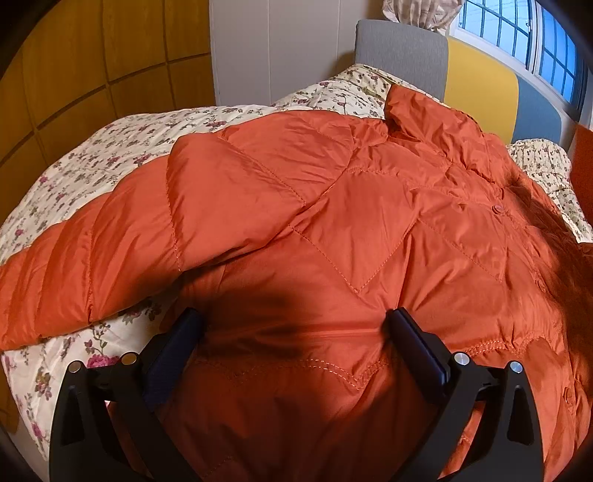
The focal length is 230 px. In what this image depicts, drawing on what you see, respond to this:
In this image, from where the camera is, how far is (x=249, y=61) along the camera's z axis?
101.9 centimetres

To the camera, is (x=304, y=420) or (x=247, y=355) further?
(x=247, y=355)

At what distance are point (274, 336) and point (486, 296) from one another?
0.375ft

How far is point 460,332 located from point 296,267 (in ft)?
0.287

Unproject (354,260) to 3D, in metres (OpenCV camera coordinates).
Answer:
(0.029, 0.006, 0.110)

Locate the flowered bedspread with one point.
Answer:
(93, 163)

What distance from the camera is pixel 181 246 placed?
3.85 inches

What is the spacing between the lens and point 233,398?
76 millimetres

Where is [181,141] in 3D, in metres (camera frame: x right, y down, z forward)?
(-0.095, -0.088, 0.157)

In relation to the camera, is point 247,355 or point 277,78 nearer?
point 247,355

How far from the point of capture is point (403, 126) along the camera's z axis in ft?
0.710

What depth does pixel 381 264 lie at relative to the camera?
112 mm

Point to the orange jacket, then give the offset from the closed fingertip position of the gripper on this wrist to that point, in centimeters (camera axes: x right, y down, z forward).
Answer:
(334,230), offset (2.0, -4.4, -0.9)

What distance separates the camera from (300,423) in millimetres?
68

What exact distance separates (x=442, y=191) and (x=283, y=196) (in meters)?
0.134

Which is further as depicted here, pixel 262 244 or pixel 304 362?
pixel 262 244

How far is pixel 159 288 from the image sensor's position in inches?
3.87

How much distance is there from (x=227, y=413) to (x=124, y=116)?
119.8 cm

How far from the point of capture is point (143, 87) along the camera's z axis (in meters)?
0.711
